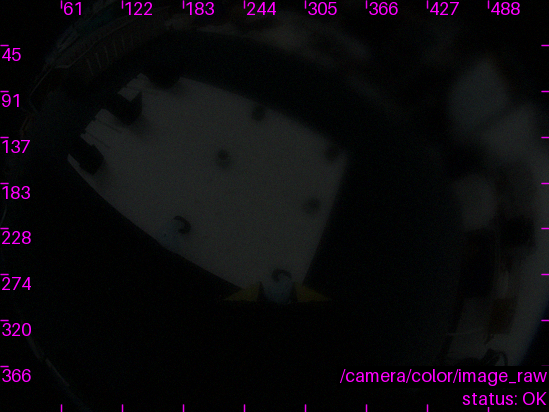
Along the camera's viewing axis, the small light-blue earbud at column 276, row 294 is 9.9 centimeters out.
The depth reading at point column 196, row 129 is 13.9 centimeters.
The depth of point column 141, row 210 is 11.4 centimeters.
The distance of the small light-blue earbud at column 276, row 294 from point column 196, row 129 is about 15.1 centimeters.
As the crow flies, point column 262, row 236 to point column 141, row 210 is 10.2 centimeters.
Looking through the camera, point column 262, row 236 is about 13.5 centimeters away.
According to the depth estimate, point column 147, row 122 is 12.8 centimeters from the camera.
